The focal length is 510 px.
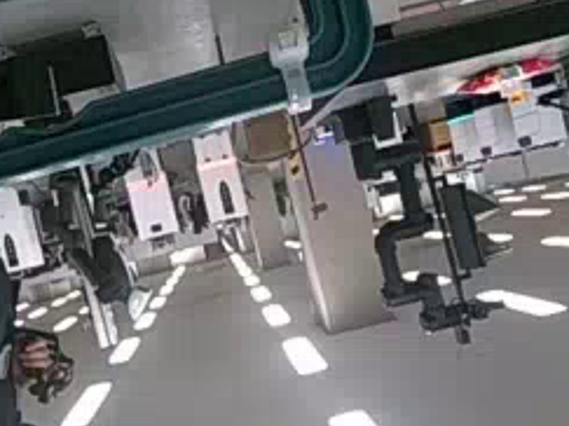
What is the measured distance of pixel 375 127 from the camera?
1.644 meters

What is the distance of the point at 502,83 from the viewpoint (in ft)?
6.111

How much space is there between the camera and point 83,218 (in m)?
2.338

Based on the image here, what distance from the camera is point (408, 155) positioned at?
1.723 m

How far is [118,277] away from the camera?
7.765 ft

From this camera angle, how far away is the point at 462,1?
1.549 m
